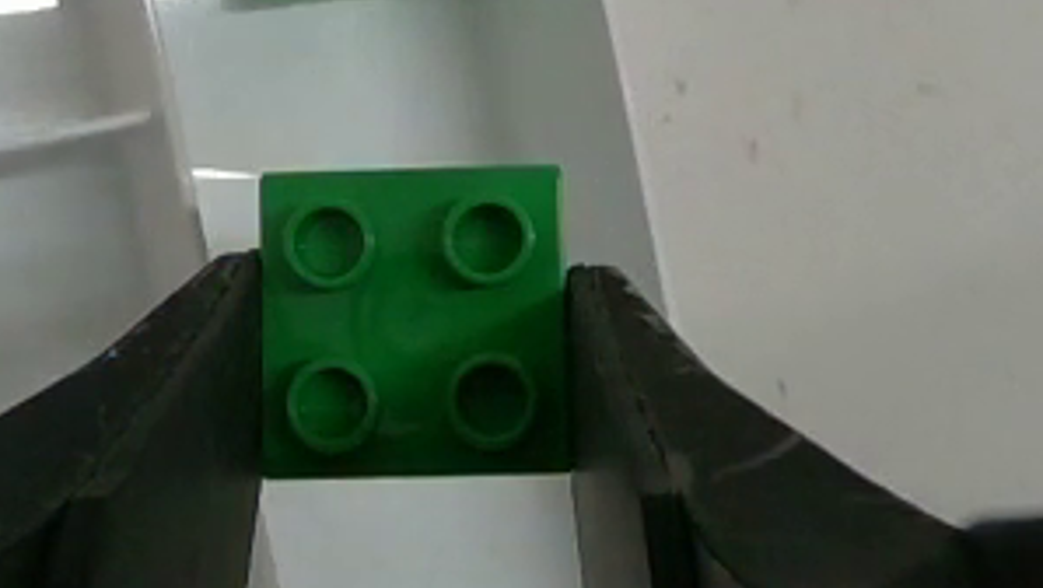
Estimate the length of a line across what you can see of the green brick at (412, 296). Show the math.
Real span ≈ 3.2 cm
Endpoints: (409, 171), (417, 475)
Span in the image = √((417 - 409)² + (475 - 171)²) = 304 px
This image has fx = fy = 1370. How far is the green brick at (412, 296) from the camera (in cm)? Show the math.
Depth = focal length · real span / span in the image = 1370 · 3.2 / 304 = 14.4 cm
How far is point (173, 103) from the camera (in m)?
0.20
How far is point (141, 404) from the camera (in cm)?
10.0
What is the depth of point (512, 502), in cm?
22.5
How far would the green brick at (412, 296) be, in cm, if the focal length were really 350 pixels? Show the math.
Depth = focal length · real span / span in the image = 350 · 3.2 / 304 = 3.7 cm
